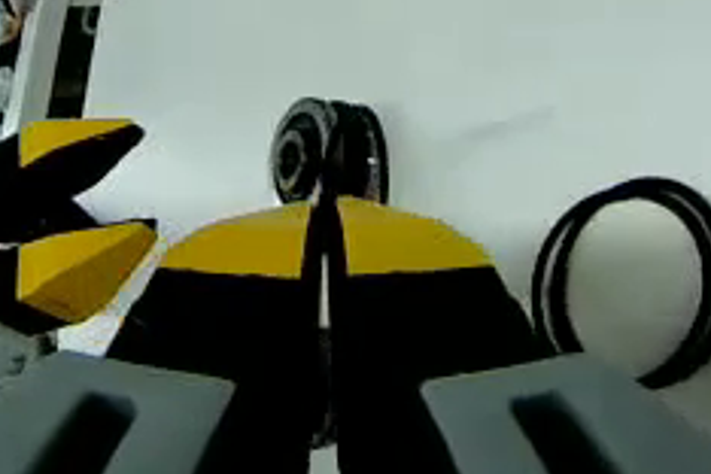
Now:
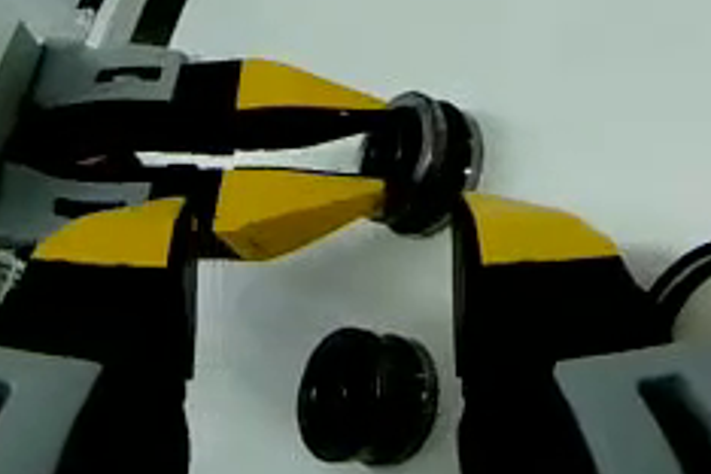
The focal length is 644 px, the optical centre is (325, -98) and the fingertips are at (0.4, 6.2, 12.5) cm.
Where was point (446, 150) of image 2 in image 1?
[343, 144]
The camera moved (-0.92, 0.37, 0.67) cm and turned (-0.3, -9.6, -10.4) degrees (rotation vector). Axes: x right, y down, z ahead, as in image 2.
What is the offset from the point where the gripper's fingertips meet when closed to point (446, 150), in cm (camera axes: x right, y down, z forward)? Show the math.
In image 1: (343, 144)
Lens distortion: too large to triangulate
Estimated depth: about 16.5 cm
Right of the camera: about 3.3 cm
Down from the camera: about 6.8 cm
Offset = (right, down, depth) - fingertips = (3.3, 6.8, 16.5) - (0.4, 6.2, 12.5) = (2.9, 0.6, 4.0) cm
Would closing now pinch that exact spot? no
